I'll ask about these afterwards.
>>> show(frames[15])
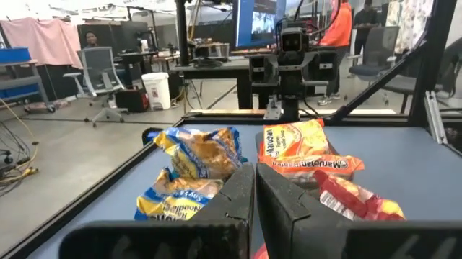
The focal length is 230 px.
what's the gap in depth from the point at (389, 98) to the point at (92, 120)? ~51 centimeters.
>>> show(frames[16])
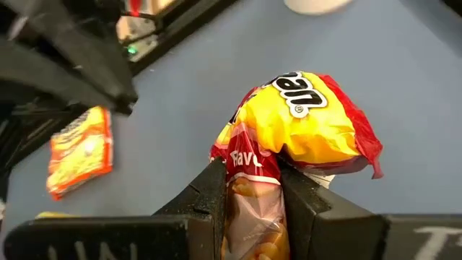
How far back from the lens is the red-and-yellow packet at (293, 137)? ~8 centimeters.
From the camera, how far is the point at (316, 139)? ~8 centimeters.
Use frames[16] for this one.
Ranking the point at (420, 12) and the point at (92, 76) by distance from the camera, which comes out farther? The point at (420, 12).
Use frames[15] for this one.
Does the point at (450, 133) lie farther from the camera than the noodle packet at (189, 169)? Yes.
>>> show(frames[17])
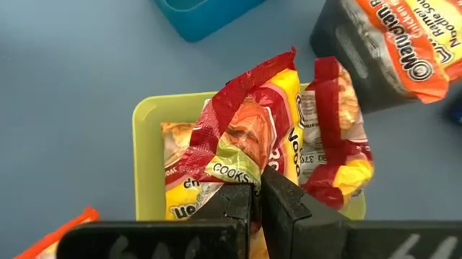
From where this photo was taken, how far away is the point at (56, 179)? ~24 centimeters.
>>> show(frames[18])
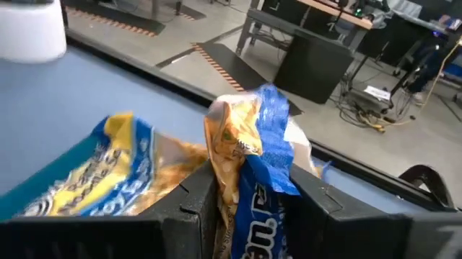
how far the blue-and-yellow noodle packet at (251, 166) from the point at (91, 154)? ~15 centimeters.
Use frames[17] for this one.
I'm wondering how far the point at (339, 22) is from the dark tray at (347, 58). ~3 centimeters.
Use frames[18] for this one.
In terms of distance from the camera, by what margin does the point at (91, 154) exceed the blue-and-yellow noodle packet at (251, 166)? ~10 centimeters.
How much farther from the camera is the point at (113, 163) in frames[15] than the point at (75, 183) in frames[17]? 215 centimeters.
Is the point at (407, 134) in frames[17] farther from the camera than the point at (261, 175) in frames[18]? Yes.
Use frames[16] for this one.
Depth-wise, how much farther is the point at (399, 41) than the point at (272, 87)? ~10 centimeters.
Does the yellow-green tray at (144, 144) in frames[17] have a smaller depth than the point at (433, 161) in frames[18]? Yes.
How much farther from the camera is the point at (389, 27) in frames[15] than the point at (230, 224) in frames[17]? 374 centimeters.
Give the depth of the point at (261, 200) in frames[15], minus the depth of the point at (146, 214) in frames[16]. -19 centimeters.
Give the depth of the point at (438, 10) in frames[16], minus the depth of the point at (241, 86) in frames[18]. -213 centimeters.
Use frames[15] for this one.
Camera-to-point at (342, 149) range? ~57 centimeters.
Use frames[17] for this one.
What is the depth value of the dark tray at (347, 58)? ~23 centimeters.
